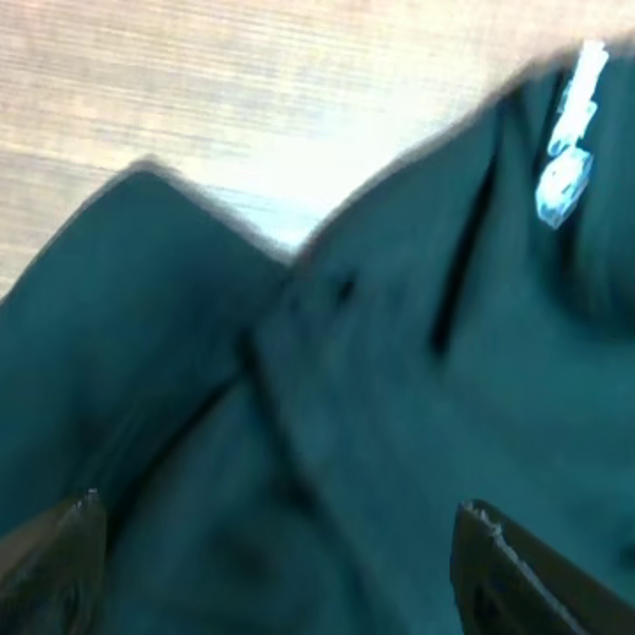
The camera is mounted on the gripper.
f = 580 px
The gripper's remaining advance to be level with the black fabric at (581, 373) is 4.4 in.
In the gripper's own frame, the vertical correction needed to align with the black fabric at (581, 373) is 1.6 in down.
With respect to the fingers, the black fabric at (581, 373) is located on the right.
